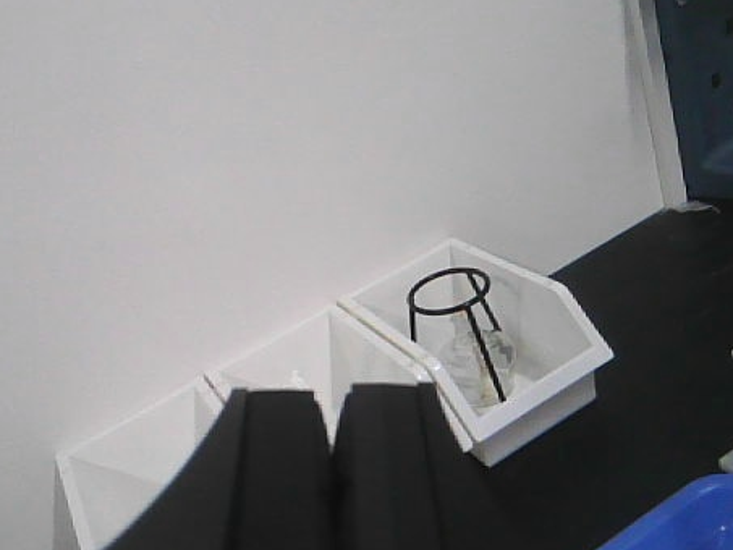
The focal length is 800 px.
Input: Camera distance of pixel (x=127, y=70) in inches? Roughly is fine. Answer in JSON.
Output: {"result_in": 27}
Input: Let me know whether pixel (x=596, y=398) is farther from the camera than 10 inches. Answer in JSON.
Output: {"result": true}
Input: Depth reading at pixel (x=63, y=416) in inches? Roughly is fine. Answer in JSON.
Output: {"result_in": 30}
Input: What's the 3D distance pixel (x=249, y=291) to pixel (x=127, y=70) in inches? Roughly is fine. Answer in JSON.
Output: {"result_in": 10}
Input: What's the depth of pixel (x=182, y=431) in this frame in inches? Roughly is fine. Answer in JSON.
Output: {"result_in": 32}
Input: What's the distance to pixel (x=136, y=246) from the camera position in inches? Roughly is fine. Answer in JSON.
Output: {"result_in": 29}
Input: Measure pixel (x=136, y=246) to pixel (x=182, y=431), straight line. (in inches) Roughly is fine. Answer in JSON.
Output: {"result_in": 8}
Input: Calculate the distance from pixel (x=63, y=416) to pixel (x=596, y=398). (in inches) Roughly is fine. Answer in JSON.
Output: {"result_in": 20}
